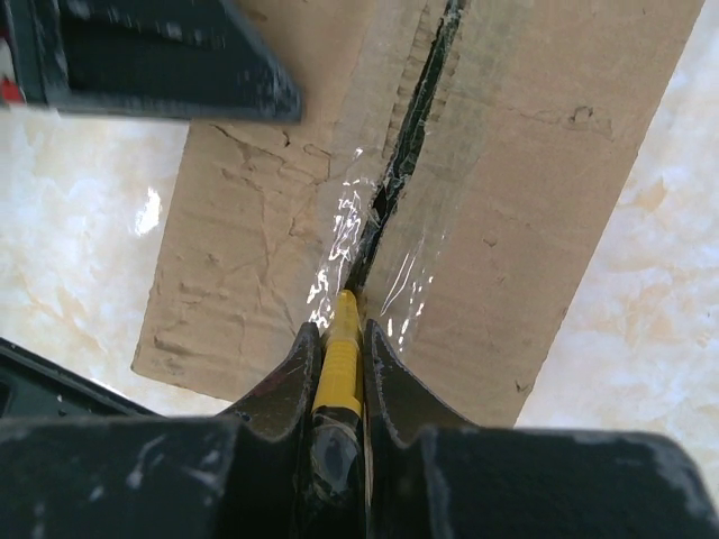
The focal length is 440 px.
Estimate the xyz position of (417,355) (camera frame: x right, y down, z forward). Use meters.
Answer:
(0.025, 0.035, 0.190)

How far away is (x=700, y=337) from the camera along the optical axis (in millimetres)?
277

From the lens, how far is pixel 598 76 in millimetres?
168

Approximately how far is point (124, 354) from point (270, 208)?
0.197 metres

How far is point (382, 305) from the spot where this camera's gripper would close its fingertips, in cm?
4.1

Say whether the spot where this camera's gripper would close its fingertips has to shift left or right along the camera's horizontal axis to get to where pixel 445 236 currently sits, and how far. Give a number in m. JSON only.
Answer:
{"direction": "right", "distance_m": 0.038}

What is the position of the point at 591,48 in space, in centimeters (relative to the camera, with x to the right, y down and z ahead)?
(8.8, -8.5, 16.5)

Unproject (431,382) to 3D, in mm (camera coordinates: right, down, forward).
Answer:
(31, 47, 191)

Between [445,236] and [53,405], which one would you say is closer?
[445,236]

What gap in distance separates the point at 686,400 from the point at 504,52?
260mm

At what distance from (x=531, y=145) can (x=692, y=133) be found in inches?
6.21

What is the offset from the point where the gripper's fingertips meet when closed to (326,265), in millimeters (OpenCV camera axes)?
(-10, -23, 31)

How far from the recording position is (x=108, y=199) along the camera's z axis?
0.284m

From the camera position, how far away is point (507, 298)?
18.5 centimetres

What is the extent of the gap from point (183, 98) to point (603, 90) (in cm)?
15.5

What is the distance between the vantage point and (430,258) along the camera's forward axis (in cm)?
17.9

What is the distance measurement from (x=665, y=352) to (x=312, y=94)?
0.270m

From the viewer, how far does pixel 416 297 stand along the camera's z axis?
0.185 metres

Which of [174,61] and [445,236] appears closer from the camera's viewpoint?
[174,61]

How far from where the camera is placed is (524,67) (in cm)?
16.5

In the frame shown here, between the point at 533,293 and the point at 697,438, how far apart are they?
8.20 inches

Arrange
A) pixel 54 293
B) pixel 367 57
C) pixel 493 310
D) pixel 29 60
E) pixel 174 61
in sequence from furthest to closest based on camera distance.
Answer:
pixel 54 293, pixel 493 310, pixel 367 57, pixel 174 61, pixel 29 60

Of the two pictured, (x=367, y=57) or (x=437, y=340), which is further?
(x=437, y=340)

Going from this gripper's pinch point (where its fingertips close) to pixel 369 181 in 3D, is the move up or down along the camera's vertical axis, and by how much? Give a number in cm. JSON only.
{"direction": "up", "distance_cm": 5.6}

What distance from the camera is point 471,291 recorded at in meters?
0.184

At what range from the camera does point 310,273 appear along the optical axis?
0.180 metres

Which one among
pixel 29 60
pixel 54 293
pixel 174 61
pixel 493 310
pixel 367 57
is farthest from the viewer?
pixel 54 293
